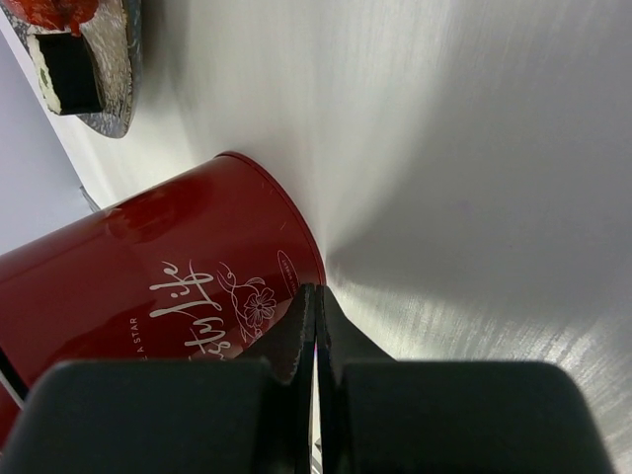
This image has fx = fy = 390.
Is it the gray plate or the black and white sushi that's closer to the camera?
gray plate
